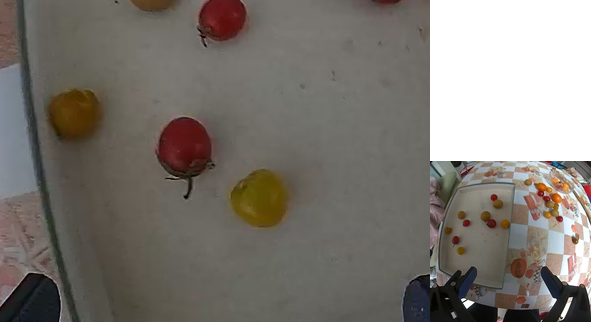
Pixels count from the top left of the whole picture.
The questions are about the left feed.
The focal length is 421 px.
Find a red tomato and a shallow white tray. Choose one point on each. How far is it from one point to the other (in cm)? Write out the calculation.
Red tomato: pixel (184, 146), depth ~ 16.1 cm
Shallow white tray: pixel (363, 291), depth ~ 16.8 cm
Offset in the image plane ~ 9.7 cm
Depth offset = 16.8 - 16.1 = 0.7 cm
Distance = sqrt(offset in the image plane**2 + depth offset**2) = sqrt(9.7**2 + 0.7**2) = 9.7 cm
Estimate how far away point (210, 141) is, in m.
0.169
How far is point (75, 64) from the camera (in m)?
0.188
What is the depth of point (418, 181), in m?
0.171
